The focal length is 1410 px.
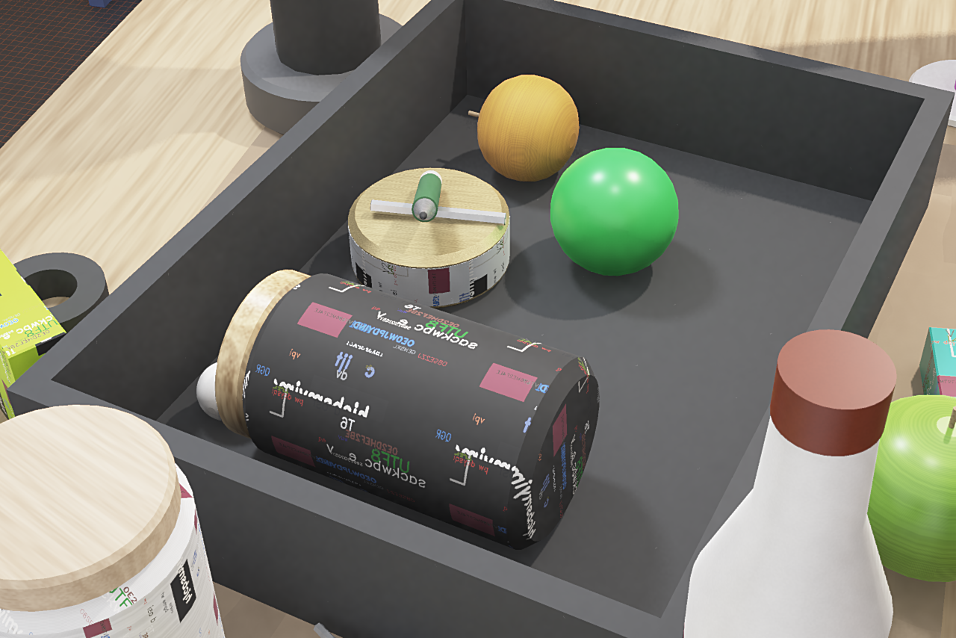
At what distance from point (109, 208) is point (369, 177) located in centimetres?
15.2

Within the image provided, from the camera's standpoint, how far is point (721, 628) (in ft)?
1.338

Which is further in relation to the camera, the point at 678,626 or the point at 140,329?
the point at 140,329

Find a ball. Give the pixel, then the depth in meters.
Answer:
(614, 211), 0.704 meters

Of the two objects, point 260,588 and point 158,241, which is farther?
point 158,241

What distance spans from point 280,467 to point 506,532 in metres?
0.131

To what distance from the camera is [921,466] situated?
55.7 cm

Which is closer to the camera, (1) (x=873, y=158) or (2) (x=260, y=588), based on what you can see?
(2) (x=260, y=588)

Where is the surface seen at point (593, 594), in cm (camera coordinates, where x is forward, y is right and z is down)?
(50.3, 4.1, 9.8)

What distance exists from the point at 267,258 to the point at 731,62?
0.280 meters

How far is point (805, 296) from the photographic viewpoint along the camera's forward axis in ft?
2.410

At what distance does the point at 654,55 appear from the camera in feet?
2.642

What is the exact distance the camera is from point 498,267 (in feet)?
2.413

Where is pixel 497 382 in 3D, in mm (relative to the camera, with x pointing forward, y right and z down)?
(568, 8, 25)

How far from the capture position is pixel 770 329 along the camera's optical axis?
71.5 centimetres

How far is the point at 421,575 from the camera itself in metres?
0.525

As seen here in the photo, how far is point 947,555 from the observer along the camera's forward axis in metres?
0.559

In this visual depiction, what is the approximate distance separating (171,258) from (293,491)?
6.34 inches
